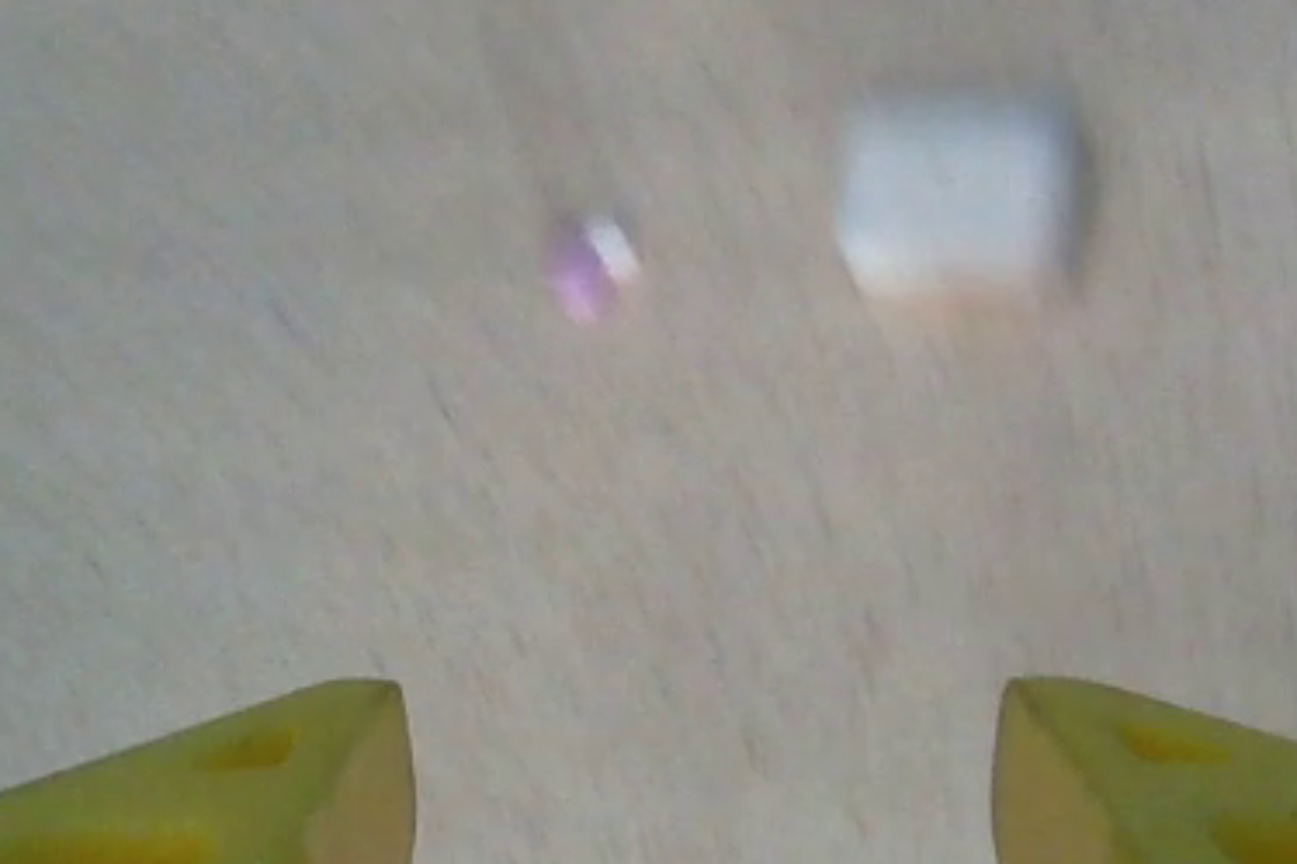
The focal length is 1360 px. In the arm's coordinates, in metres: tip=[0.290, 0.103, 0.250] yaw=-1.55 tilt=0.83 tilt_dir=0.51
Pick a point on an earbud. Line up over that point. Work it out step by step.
Earbud: pixel (587, 261)
Spot straight below the gripper: (1202, 635)
Error right in the picture ≈ -0.150 m
Error up in the picture ≈ 0.100 m
Picture right, in the arm's axes = (cos(yaw), sin(yaw)) = (cos(-1.55), sin(-1.55)) = (0.021, -1.000)
Picture up, in the arm's axes = (-sin(yaw), cos(yaw)) = (1.000, 0.021)
Move = error right × picture right + error up × picture up = -0.150 × (0.021, -1.000) + 0.100 × (1.000, 0.021) = (0.097, 0.152) m
Target = tip + move = (0.290, 0.103) + (0.097, 0.152) = (0.387, 0.255) m
Length of the move = √(0.097² + 0.152²) = 0.180 m
Lined up before moving (within 0.02 m)? 0.180 ≥ 0.02, so no
